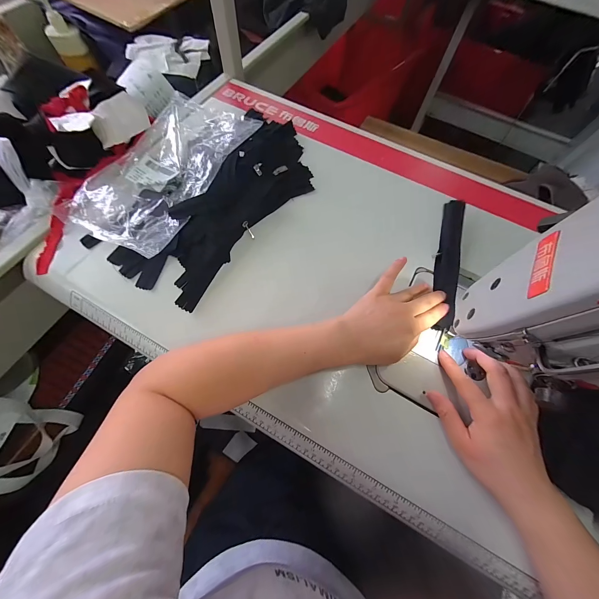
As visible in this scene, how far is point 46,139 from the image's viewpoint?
15.32 inches

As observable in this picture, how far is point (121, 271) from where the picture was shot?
351 millimetres

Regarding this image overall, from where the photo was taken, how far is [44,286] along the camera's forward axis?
1.157 ft

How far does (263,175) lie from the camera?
1.304ft

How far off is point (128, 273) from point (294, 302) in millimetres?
239

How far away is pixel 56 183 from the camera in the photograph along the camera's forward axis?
38.1 cm

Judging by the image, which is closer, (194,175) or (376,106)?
(194,175)

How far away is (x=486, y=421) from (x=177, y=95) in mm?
668

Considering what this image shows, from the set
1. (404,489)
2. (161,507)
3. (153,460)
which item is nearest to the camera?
(161,507)

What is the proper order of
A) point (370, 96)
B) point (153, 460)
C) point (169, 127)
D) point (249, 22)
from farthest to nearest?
point (370, 96)
point (249, 22)
point (169, 127)
point (153, 460)

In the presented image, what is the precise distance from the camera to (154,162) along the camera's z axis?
1.300ft

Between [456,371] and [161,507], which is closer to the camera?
[161,507]

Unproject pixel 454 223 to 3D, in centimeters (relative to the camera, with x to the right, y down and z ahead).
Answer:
(23.7, -11.6, 38.5)

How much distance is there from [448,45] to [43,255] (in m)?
1.65

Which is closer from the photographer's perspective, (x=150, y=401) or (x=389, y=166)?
(x=150, y=401)

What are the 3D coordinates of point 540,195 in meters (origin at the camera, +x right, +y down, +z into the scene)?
(0.657, -0.283, 0.684)

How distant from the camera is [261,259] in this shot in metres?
0.39

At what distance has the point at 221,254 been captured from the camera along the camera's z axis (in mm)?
364

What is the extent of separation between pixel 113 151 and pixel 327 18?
2.298 ft

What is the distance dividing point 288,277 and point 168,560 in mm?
317

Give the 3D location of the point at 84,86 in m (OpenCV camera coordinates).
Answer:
(-0.350, -0.347, 0.410)

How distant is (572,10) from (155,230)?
1.79m

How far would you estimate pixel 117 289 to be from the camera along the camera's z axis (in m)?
0.34
